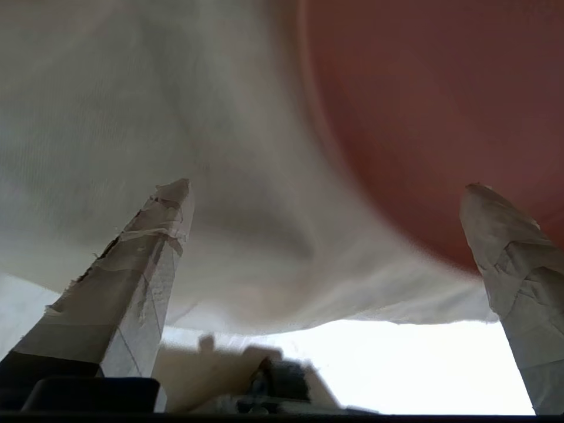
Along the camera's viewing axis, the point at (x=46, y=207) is 15 centimetres out.
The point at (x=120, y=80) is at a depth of 14 centimetres.
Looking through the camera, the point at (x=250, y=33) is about 15 centimetres away.
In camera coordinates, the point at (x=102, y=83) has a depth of 14 centimetres.
